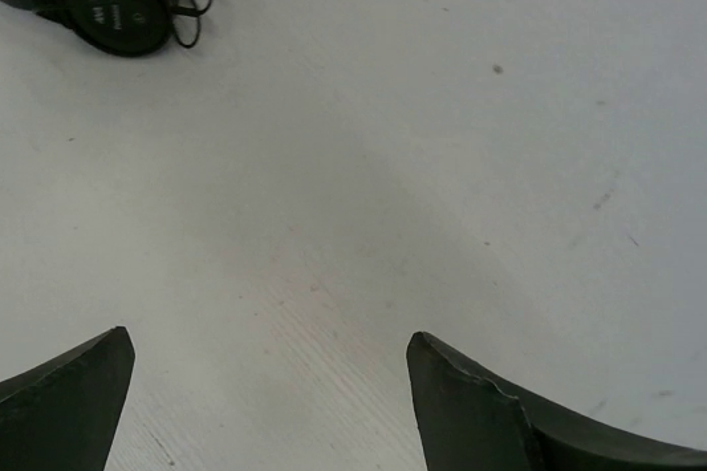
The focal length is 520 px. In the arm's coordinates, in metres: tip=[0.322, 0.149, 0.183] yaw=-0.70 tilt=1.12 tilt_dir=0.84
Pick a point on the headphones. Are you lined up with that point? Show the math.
Headphones: pixel (121, 5)
Going straight down, the gripper lands at: (264, 376)
Gap right in the image ≈ -0.093 m
Gap up in the image ≈ 0.220 m
Image right, in the arm's axes = (cos(yaw), sin(yaw)) = (cos(-0.70), sin(-0.70)) = (0.765, -0.644)
Image up, in the arm's axes = (-sin(yaw), cos(yaw)) = (0.644, 0.765)
Move = gap right × image right + gap up × image up = -0.093 × (0.765, -0.644) + 0.220 × (0.644, 0.765) = (0.071, 0.228) m
New position = tip + move = (0.322, 0.149) + (0.071, 0.228) = (0.393, 0.377) m
Length of the move = √(0.071² + 0.228²) = 0.239 m
Lined up (within 0.02 m)? 0.239 ≥ 0.02, so no
